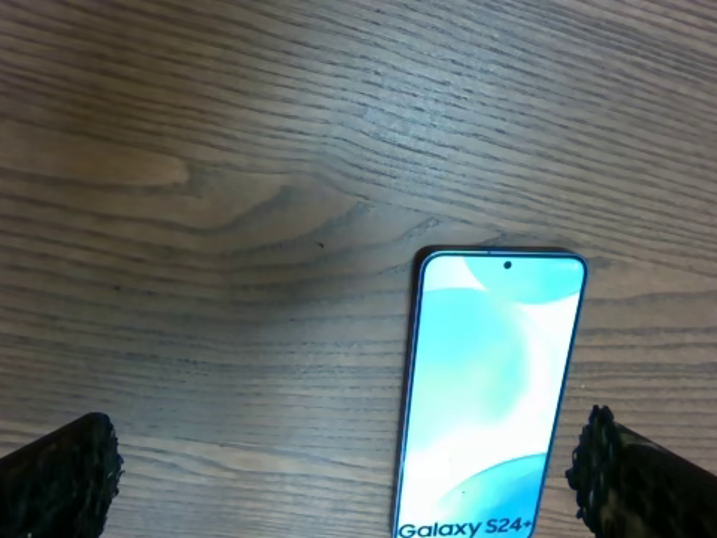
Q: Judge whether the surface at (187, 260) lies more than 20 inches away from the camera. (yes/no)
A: No
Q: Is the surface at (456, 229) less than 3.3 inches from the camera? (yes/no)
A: No
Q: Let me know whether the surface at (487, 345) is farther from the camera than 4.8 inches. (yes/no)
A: Yes
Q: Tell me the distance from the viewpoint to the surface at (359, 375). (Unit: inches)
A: 8.6 inches
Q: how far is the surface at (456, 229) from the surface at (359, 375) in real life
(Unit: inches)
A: 3.1 inches
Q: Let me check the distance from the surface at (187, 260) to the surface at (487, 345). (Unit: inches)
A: 5.2 inches
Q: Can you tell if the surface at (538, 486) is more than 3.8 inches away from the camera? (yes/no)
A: Yes
